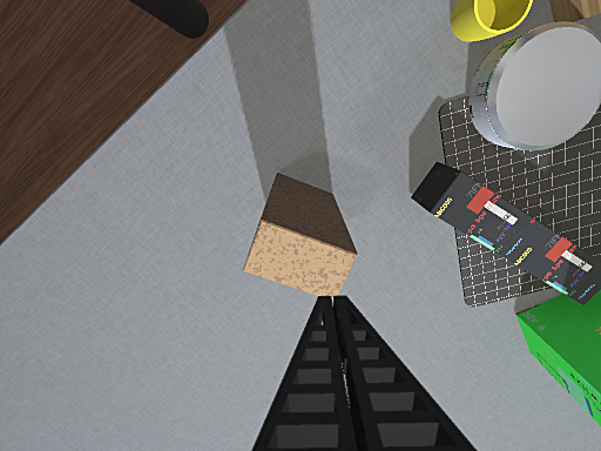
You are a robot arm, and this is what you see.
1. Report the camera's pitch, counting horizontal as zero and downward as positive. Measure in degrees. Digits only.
70
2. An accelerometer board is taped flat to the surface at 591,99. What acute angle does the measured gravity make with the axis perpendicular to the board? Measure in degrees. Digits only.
0
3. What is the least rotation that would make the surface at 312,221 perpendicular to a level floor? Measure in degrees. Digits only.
0
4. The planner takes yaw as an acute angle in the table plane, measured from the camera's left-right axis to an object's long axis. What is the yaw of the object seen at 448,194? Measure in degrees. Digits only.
30
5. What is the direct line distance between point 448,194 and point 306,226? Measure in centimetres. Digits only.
13
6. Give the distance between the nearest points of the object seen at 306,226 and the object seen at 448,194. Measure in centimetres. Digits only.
7
